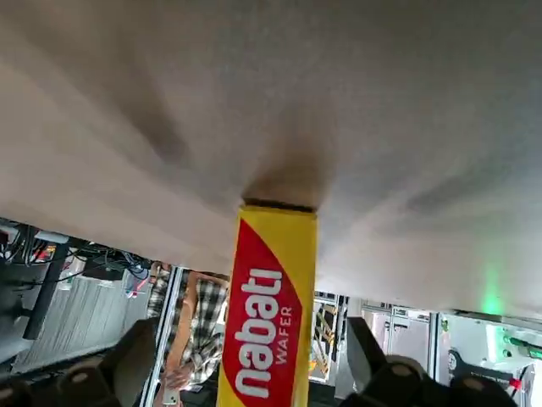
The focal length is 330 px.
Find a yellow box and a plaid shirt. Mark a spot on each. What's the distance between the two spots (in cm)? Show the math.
Yellow box: pixel (264, 368), depth ≈ 12.5 cm
Plaid shirt: pixel (204, 347), depth ≈ 190.6 cm
Offset across the image ≈ 86.2 cm
Depth offset = 190.6 - 12.5 = 178.1 cm
Total distance = √(offset across the image² + depth offset²) = √(86.2² + 178.1²) = 197.9 cm
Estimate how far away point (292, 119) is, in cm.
7.6
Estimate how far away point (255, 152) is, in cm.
9.9
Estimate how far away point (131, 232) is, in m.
0.421
